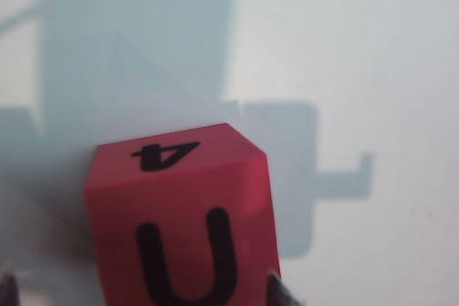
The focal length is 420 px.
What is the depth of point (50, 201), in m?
0.16
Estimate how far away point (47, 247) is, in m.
0.17
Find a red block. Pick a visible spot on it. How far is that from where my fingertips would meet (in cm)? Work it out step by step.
Where the fingertips would meet: pixel (140, 284), depth: about 9.6 cm
Red block: pixel (179, 203), depth: about 11.4 cm
Ahead = object depth - fingertip depth = 11.4 - 9.6 = 1.8 cm
Right of the fingertips: about 0.9 cm
Down from the fingertips: about -1.5 cm
Straight-line distance = sqrt(ahead^2 + right^2 + down^2) = sqrt(1.8^2 + 0.9^2 + (-1.5)^2) = 2.5 cm
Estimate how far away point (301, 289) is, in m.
0.18
